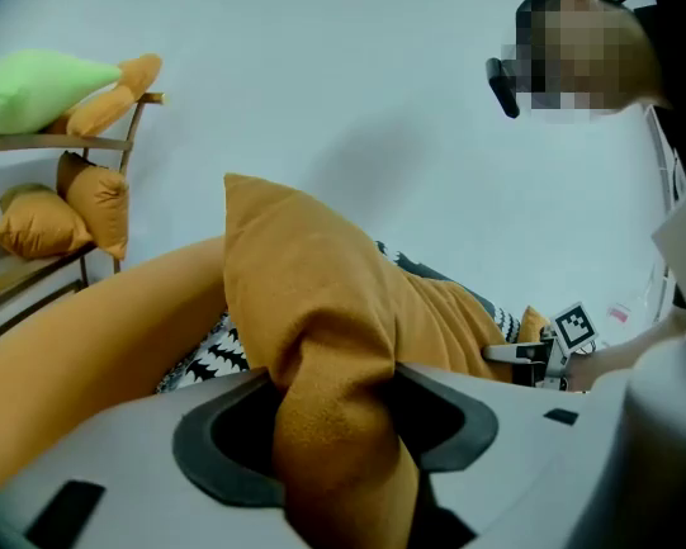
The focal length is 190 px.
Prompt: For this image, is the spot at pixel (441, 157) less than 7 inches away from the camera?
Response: no

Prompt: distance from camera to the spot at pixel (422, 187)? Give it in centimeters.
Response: 45.0

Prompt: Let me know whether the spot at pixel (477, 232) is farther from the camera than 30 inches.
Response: no

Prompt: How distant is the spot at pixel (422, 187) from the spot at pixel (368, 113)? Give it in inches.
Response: 9.1

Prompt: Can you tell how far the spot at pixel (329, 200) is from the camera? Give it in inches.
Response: 18.1

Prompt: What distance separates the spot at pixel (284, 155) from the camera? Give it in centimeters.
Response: 41.6

